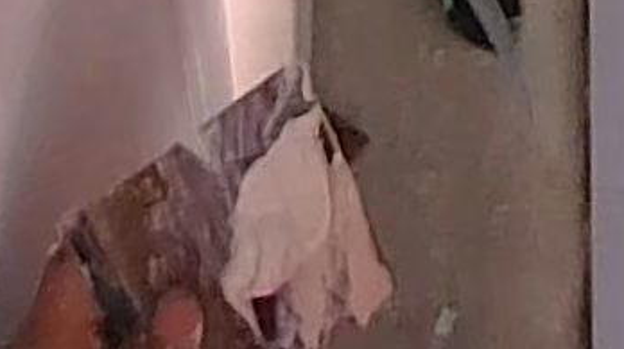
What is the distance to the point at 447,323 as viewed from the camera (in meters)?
1.60

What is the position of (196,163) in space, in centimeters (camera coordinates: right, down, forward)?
(-3.5, -0.3, 36.1)

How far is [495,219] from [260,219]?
4.656ft

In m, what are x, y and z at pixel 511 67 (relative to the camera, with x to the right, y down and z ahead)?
(0.293, -0.158, 1.776)

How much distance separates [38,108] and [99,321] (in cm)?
9.0

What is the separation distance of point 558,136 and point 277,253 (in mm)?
1443

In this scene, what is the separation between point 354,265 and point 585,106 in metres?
1.43

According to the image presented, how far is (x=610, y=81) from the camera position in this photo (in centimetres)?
176.5

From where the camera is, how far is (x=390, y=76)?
5.745 ft

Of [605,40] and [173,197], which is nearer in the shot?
[173,197]

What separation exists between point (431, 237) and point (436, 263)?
0.118 ft

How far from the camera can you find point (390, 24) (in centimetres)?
173.9

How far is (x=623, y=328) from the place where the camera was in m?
1.76

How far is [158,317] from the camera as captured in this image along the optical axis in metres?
0.36

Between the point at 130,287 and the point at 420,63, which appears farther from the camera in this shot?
the point at 420,63

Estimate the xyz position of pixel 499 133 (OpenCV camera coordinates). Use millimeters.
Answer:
(272, -60, 1761)

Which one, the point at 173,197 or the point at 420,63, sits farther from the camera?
the point at 420,63

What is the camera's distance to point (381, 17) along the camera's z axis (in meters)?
1.74

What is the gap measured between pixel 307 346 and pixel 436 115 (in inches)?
54.04

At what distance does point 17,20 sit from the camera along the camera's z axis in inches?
14.44

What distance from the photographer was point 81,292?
0.35m
